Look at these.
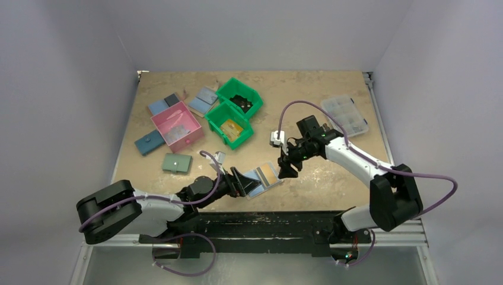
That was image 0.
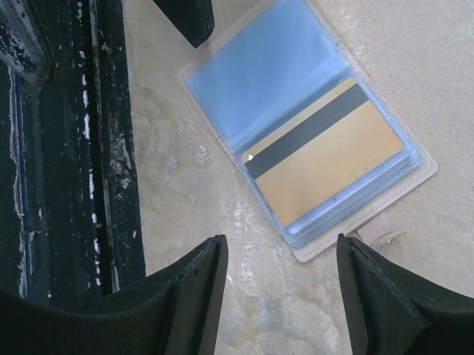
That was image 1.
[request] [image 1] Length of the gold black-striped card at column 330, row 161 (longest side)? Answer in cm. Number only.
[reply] 8.6
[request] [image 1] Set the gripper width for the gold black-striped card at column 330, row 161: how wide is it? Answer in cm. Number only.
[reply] 5.3
